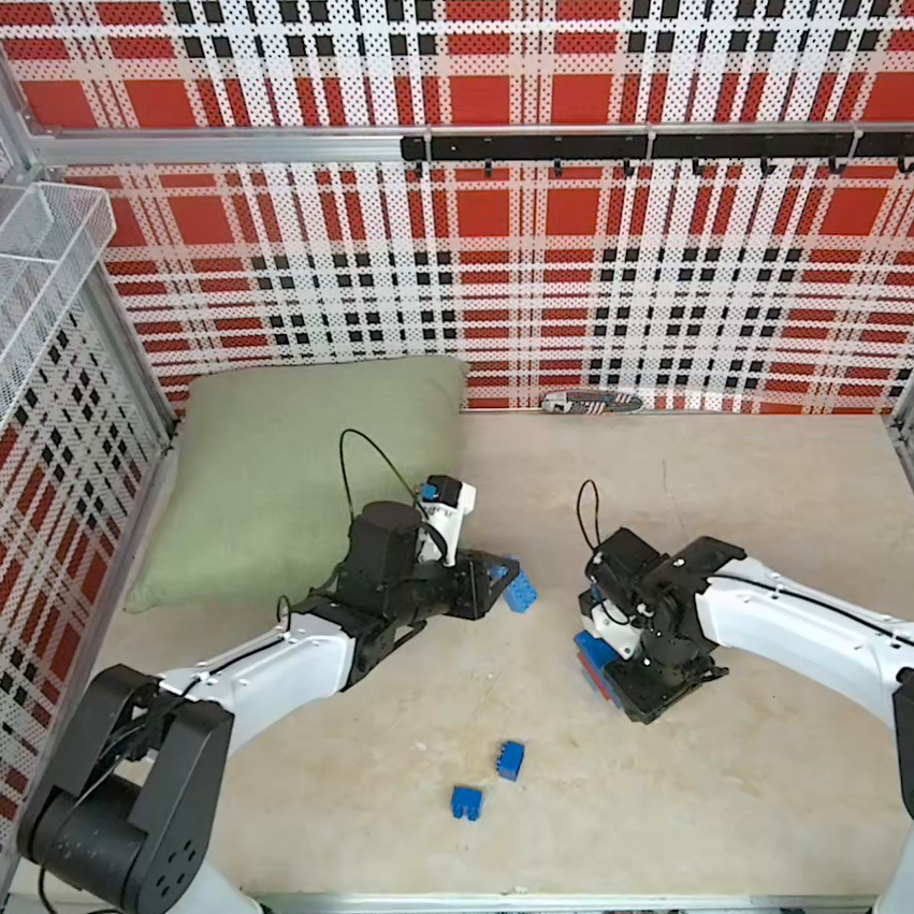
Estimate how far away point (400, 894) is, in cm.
81.2
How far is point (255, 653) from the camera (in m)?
0.57
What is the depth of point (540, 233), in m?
1.04
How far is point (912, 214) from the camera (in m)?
1.01
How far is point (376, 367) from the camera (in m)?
1.21
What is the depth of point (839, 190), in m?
0.99
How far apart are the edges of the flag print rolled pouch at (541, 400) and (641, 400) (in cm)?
15.7
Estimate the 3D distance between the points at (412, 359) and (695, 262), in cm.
43.7
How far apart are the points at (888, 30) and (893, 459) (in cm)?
60.1
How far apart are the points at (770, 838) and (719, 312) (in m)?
0.71
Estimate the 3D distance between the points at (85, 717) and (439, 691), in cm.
51.3
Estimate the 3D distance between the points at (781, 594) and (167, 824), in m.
0.44
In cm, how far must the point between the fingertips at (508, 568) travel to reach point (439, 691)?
18.3
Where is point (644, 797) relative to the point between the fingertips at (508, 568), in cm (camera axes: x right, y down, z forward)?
15.1, 25.1, -2.2
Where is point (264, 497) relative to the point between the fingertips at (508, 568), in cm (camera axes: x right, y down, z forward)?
-30.2, -8.0, 8.4
